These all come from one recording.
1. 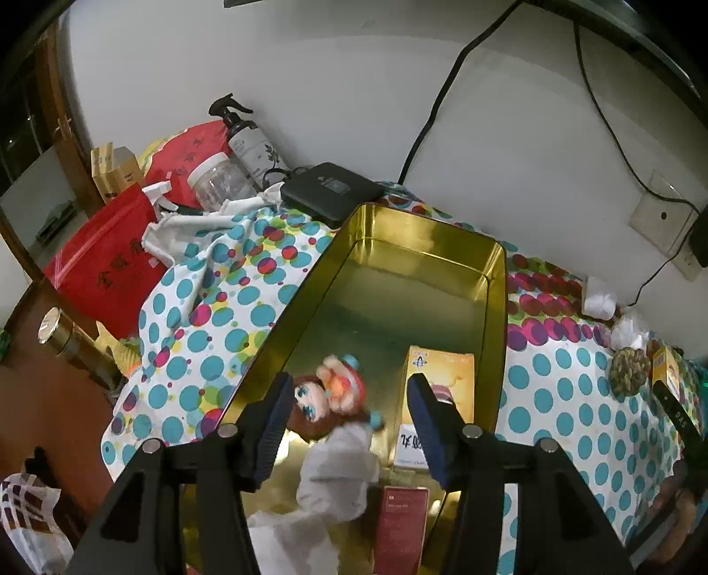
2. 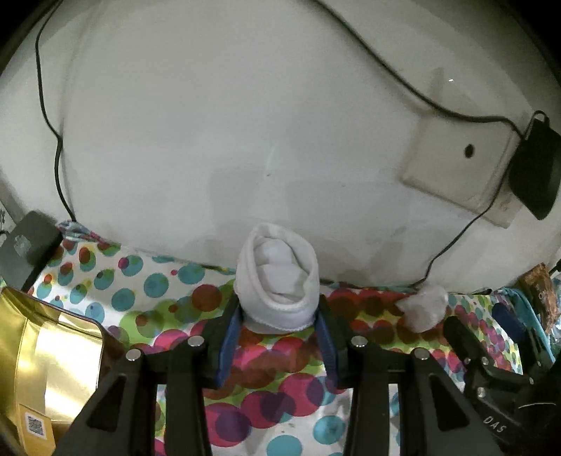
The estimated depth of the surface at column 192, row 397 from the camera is 1.9 inches.
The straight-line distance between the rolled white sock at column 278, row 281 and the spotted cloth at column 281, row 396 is 3.5 inches.
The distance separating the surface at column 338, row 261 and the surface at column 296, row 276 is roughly 2.4 inches.
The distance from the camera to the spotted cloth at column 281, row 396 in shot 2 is 4.8 inches.
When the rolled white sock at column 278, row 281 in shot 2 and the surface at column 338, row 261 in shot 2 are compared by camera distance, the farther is the surface at column 338, row 261 in shot 2.
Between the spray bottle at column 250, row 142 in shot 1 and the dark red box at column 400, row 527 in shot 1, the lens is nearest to the dark red box.
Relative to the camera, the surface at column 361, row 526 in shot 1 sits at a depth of 5.5 inches.
